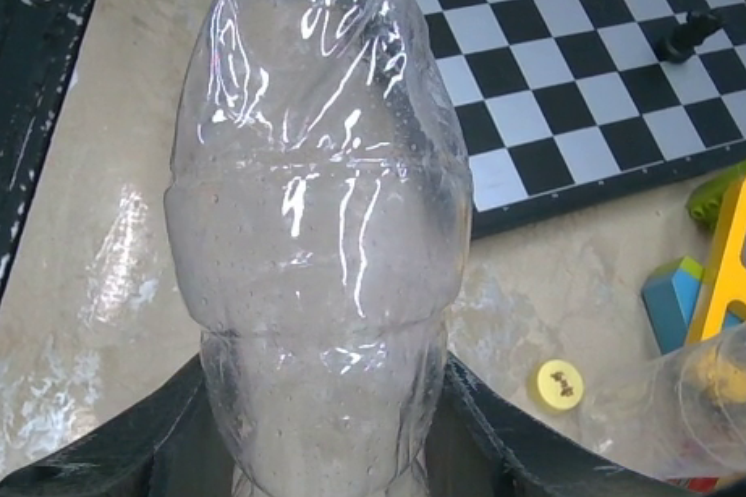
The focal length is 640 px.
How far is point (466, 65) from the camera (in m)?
0.413
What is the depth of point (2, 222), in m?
0.345
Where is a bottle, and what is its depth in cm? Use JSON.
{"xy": [319, 256], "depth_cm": 9.4}
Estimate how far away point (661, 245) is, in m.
0.421
